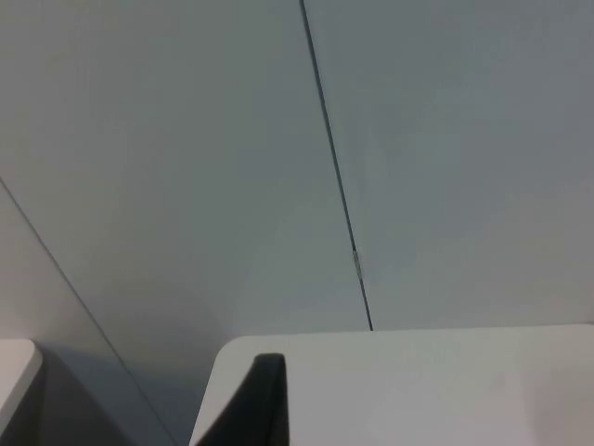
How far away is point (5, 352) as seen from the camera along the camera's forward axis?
2.823ft

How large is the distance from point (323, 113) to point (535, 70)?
0.617 feet

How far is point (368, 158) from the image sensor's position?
57.2 centimetres

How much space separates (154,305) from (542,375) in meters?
0.493

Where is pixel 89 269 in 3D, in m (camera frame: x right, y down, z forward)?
(-0.273, 0.048, 0.742)

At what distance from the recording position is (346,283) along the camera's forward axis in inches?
27.52

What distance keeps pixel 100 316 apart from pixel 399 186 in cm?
47.0

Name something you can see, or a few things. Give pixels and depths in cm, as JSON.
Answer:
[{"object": "grey partition wall", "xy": [186, 166], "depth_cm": 60.9}]

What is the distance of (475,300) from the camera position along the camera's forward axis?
2.266 feet

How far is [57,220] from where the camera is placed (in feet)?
2.259

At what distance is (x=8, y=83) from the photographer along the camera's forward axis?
0.567 m

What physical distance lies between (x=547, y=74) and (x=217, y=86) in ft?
0.964

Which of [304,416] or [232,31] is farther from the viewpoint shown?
[304,416]

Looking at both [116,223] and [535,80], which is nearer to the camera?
[535,80]

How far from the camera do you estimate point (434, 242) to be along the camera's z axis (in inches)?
25.04

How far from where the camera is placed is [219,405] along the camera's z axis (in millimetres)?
719

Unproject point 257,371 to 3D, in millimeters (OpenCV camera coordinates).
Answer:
(-8, 26, 106)

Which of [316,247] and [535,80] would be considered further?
[316,247]
